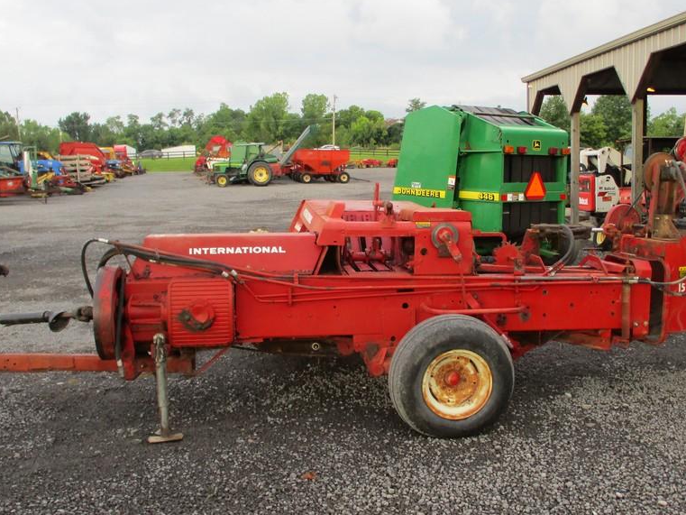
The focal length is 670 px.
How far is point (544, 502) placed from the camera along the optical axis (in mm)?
3331

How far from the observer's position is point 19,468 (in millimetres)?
3885

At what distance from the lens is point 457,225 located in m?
4.42

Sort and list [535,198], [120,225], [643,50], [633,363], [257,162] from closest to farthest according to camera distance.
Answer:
[633,363] < [535,198] < [643,50] < [120,225] < [257,162]

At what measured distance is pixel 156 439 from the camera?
4132 millimetres

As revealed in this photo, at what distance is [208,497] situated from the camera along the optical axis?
3.49m

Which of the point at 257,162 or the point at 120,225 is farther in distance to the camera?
the point at 257,162

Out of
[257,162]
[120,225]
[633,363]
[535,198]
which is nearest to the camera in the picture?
[633,363]

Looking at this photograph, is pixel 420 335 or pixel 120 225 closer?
pixel 420 335

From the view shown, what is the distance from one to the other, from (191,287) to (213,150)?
141 ft

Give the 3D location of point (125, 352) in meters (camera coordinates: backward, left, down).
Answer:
(-4.25, 1.35, 0.59)

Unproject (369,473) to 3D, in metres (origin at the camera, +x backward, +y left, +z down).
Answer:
(-3.70, -0.15, 1.19)

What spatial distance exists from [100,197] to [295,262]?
25208 mm

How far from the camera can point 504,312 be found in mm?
4312

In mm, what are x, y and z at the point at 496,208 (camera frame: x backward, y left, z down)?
(-7321, -1698, -539)

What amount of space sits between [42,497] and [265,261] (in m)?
1.82

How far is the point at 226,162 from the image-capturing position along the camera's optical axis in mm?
33622

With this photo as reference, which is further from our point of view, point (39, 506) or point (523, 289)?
point (523, 289)

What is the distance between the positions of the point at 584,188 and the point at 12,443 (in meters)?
14.1

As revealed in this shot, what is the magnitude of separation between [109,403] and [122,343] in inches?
34.7

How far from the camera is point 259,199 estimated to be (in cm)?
2484

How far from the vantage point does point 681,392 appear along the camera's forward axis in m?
4.83

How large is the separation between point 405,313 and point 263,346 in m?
1.01
